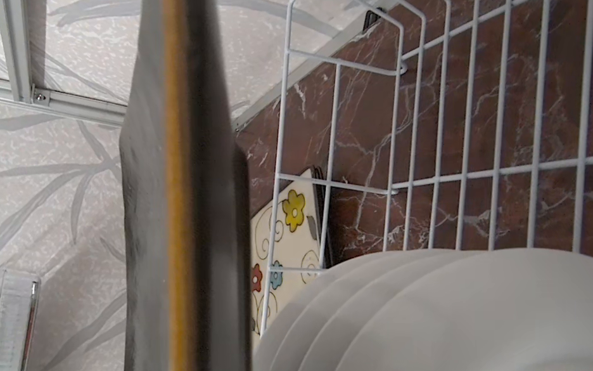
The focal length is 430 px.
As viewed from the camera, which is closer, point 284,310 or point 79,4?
point 284,310

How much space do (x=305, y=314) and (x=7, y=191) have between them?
70.3cm

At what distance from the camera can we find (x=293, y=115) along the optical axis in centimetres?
63.7

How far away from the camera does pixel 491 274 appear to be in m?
0.199

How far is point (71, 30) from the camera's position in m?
0.578

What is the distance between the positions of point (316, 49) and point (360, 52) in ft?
0.414

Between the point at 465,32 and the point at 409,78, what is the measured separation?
0.204 ft

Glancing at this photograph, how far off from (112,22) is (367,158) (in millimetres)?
384

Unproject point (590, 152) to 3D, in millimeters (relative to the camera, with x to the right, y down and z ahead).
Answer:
(174, -17, 303)

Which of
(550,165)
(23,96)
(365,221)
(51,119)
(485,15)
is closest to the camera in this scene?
(550,165)

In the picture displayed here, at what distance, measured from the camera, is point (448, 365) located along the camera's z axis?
185 millimetres

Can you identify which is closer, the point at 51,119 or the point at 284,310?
the point at 284,310

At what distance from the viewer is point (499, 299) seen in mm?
193

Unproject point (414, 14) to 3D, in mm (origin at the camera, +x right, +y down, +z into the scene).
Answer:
(107, -153, 457)

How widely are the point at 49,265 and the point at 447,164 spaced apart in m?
0.677

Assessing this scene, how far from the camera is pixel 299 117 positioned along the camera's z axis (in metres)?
0.618

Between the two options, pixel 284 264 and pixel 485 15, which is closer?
pixel 485 15

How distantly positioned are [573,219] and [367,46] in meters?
0.283

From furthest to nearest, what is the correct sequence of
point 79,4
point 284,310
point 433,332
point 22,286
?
point 22,286
point 79,4
point 284,310
point 433,332

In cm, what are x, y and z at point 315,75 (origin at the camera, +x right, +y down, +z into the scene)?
(1.9, -13.7, 60.1)

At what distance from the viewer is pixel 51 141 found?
75.0cm

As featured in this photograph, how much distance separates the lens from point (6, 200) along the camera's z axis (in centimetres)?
69.2

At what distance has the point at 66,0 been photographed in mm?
521
